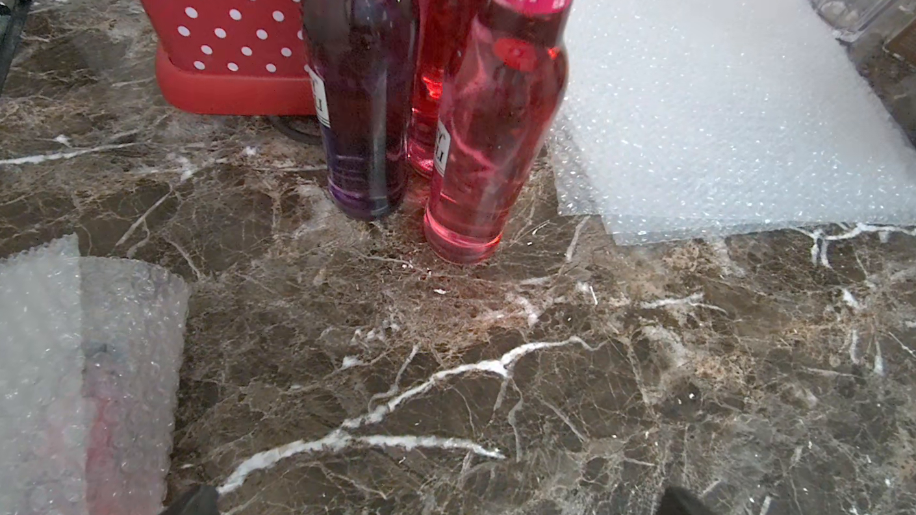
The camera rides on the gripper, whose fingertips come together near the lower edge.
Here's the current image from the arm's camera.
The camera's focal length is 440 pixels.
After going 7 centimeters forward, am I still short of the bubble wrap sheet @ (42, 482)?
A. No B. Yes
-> A.
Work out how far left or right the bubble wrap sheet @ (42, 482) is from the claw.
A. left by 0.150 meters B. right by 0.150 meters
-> A.
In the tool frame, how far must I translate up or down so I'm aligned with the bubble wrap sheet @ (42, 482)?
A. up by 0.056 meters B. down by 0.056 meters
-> B.
